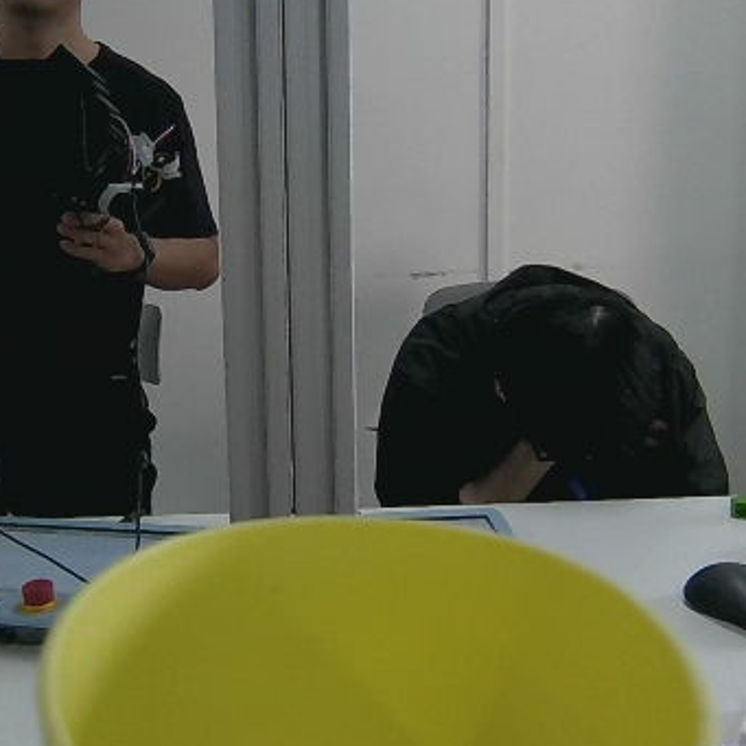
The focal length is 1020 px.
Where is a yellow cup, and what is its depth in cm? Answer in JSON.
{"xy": [278, 661], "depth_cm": 14.5}
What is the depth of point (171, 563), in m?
0.136
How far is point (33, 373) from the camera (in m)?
1.454
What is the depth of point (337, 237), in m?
0.471
